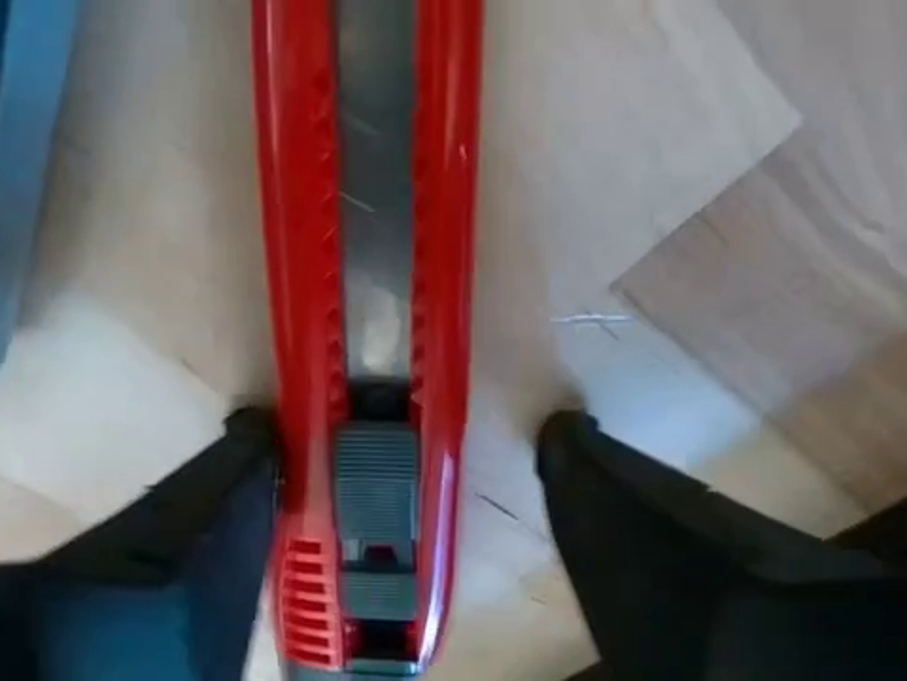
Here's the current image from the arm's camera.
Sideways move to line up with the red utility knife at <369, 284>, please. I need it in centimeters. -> 1.1 centimeters left
